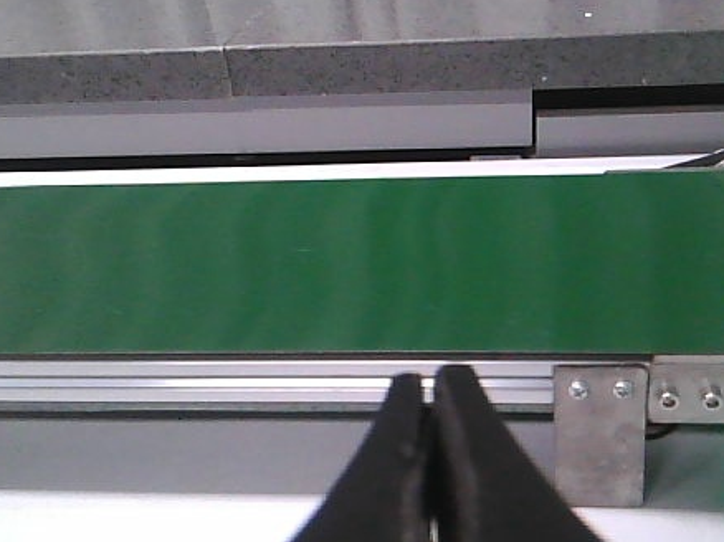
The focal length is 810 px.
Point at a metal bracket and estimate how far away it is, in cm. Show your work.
Location: (600, 400)
Opposite edges: (556, 435), (643, 435)
Span in the image = 643 - 556 = 87 px
Real span ≈ 3.3 cm
Depth = focal length × real span / span in the image = 810 × 3.3 / 87 = 30.7 cm
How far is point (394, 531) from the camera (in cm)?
7.5
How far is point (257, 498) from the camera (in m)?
0.349
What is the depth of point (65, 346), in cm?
33.2
